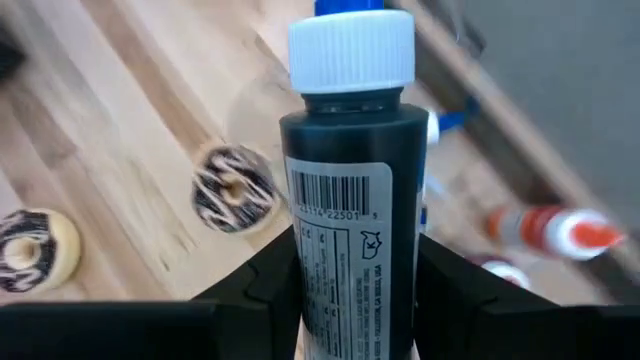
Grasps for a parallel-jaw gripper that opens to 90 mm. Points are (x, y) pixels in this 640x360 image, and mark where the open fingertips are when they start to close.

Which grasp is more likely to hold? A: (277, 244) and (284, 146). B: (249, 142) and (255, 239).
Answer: B

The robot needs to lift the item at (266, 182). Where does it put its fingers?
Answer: [[234, 238], [248, 142]]

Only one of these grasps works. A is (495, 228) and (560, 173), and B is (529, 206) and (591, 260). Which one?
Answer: B

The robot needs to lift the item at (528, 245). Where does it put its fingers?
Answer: [[552, 276], [560, 191]]

